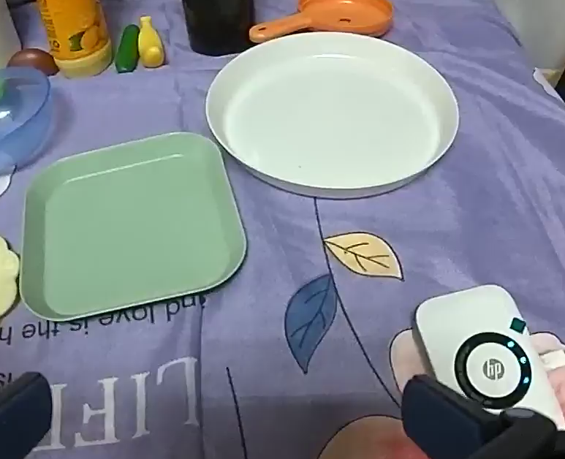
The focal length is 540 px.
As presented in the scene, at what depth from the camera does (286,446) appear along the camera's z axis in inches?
10.04

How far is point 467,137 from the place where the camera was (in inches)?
15.58

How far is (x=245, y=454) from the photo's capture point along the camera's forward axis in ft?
0.83

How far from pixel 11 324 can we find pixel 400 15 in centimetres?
44.9

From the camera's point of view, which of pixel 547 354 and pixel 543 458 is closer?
pixel 543 458

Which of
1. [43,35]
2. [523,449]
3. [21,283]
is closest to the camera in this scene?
[523,449]

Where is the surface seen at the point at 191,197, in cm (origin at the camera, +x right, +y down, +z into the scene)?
(-6.1, -2.2, 36.2)

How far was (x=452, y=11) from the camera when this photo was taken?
1.701 feet

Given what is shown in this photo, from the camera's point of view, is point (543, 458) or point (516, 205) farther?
point (516, 205)

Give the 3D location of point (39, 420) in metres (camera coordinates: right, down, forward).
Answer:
(-0.054, 0.043, 0.108)

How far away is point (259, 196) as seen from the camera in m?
0.36

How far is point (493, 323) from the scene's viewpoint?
0.28m

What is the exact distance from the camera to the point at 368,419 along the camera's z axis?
263mm

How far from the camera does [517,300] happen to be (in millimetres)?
305

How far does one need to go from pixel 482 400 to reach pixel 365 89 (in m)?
0.27

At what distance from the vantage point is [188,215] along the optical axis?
0.35m

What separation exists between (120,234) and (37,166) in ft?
0.36

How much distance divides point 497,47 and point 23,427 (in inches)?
20.34

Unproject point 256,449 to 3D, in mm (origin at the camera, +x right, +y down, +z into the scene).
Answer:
(-11, 109, 254)

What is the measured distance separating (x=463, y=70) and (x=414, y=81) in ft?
0.19

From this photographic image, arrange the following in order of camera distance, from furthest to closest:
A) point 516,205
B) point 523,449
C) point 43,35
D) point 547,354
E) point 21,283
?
1. point 43,35
2. point 516,205
3. point 21,283
4. point 547,354
5. point 523,449

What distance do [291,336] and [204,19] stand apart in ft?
0.98

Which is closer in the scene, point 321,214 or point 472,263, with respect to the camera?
point 472,263
